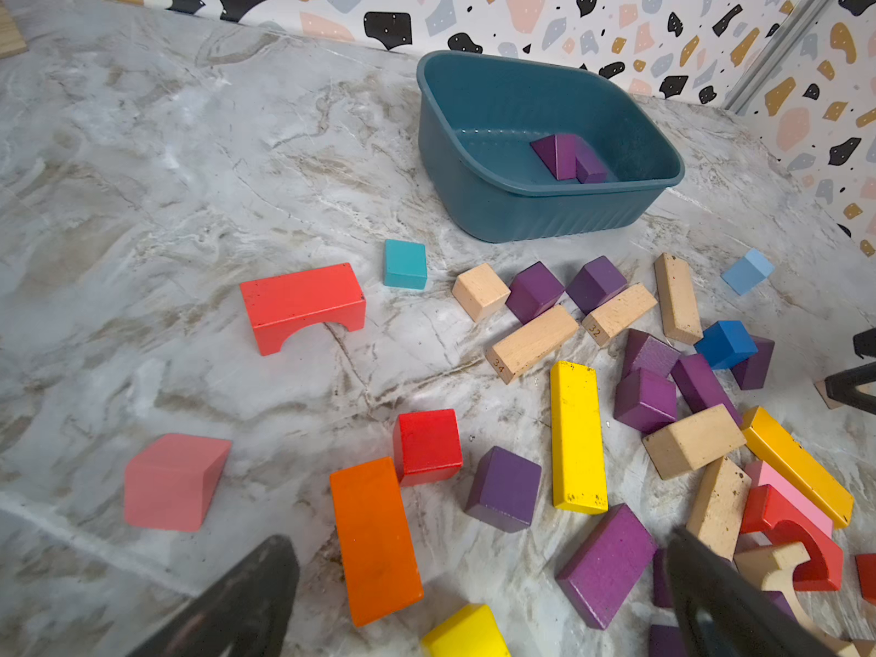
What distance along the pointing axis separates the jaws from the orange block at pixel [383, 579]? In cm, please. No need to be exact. 3 centimeters or so.
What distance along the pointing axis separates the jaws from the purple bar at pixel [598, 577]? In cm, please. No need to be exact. 6 centimeters or so.
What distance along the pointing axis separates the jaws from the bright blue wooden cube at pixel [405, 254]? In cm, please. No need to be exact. 19 centimeters or so.
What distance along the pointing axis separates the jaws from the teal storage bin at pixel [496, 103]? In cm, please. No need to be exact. 36 centimeters or so.
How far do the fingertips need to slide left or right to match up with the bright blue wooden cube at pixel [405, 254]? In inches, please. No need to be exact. For the bright blue wooden cube at pixel [405, 254]: 2 inches left.
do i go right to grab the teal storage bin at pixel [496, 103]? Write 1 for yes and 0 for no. 1
